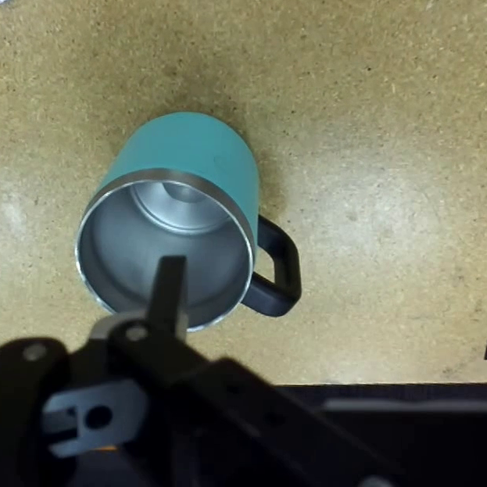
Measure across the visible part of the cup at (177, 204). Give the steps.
Physical size ~ 12.9 cm
Edge pixels: (163, 117), (199, 329)
Size in pixels = sqrt((199 - 163)**2 + (329 - 117)**2) = 215 px
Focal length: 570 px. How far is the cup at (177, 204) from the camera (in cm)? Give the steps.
Distance from the camera = focal length * physical size / size in pixels = 570 * 12.9 / 215 = 34.2 cm
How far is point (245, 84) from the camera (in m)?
0.365
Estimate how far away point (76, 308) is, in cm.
45.5
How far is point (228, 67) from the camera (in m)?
0.361
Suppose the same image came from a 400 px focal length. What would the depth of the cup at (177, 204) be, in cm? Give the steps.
Distance from the camera = focal length * physical size / size in pixels = 400 * 12.9 / 215 = 24.0 cm
